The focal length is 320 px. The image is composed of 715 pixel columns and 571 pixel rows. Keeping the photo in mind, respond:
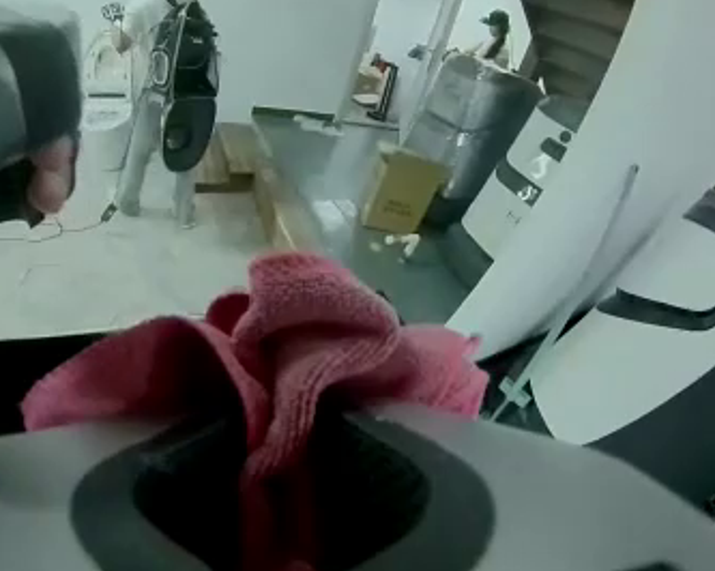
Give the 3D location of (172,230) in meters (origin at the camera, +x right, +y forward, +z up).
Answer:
(-1.173, 1.827, 0.326)

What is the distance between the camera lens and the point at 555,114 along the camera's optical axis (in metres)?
1.32

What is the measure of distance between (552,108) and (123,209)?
8.379 feet

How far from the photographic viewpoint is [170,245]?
5.743ft

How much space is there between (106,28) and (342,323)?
3.21 metres

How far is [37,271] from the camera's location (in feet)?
4.11

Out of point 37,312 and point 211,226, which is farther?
point 211,226

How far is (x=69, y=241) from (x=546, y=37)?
367.0cm

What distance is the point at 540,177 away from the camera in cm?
142.9

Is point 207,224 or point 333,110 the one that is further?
point 333,110

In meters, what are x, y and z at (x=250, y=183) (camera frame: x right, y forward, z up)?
(-0.826, 2.333, 0.789)

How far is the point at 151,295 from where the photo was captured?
1.50 meters

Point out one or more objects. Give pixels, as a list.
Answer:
- cloth [303,340]

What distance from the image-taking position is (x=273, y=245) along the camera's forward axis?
1.97 meters

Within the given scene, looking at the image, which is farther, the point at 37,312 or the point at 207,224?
the point at 207,224

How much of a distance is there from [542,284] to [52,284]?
7.222 feet

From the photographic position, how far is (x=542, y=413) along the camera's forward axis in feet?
3.60

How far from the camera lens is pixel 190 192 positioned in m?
1.82
